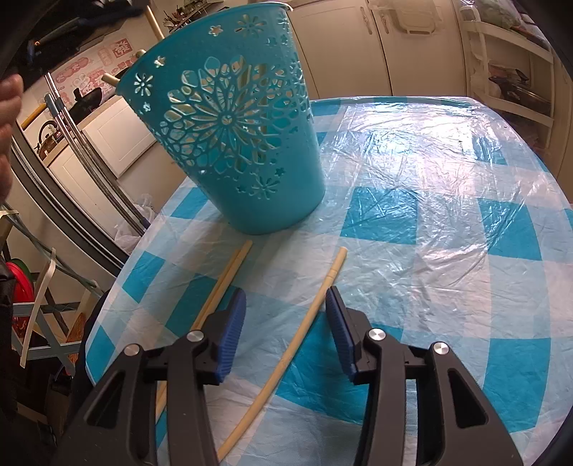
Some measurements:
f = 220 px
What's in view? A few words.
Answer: teal basket, wooden sticks, checked tablecloth, cupboards
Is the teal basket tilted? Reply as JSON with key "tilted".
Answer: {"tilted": true}
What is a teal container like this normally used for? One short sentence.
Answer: It is used for holding or storing things.
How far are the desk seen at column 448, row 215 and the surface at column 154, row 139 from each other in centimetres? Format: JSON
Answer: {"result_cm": 125.4}
